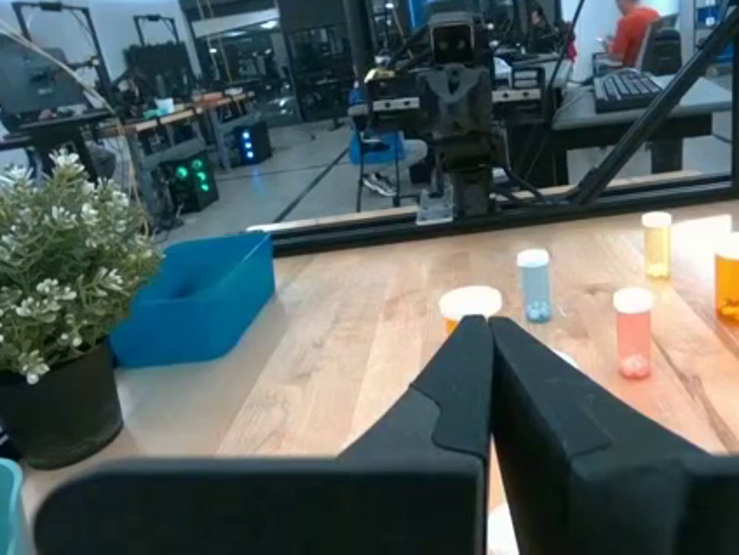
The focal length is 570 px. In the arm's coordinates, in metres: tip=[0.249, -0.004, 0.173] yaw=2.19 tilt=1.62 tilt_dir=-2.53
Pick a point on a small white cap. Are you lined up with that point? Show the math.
Small white cap: at (633, 301)
Going straight down, the gripper lands: below the image
Error right in the image ≈ 0.107 m
Error up in the image ≈ 0.260 m
Image right, in the arm's axes = (cos(yaw), sin(yaw)) = (cos(2.19), sin(2.19)) = (-0.580, 0.814)
Image up, in the arm's axes = (-sin(yaw), cos(yaw)) = (-0.814, -0.580)
Move = error right × image right + error up × image up = 0.107 × (-0.580, 0.814) + 0.260 × (-0.814, -0.580) = (-0.274, -0.064) m
New position = tip + move = (0.249, -0.004) + (-0.274, -0.064) = (-0.025, -0.068) m
Length of the move = √((-0.274)² + (-0.064)²) = 0.281 m
Lined up (within 0.02 m)? 0.281 ≥ 0.02, so no
